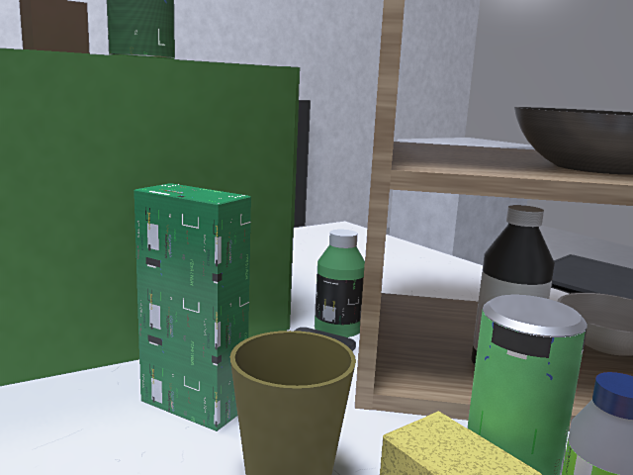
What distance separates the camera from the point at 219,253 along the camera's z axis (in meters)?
0.409

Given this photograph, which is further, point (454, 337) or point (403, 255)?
point (403, 255)

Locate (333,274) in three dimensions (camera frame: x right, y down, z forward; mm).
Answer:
(18, 39, 605)

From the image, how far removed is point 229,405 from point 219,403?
0.052 ft

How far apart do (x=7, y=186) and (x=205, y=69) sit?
191mm

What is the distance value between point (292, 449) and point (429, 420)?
108 millimetres

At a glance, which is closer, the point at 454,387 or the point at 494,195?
the point at 494,195

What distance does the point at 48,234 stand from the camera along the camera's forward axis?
484mm

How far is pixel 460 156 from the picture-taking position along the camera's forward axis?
0.547 metres

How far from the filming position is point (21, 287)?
48.3cm

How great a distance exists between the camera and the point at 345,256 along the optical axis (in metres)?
0.607

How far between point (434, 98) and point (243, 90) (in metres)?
4.736

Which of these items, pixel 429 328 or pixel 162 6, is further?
pixel 429 328

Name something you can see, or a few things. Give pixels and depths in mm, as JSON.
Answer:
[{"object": "bottle", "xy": [339, 285], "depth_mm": 607}, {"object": "cup", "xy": [288, 413], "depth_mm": 337}]

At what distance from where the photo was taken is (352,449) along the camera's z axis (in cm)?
43.1

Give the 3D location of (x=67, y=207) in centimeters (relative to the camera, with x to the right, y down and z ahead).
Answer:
(-20.9, -2.5, 48.6)

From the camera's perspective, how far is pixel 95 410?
1.527ft

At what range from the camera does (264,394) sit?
33.6cm
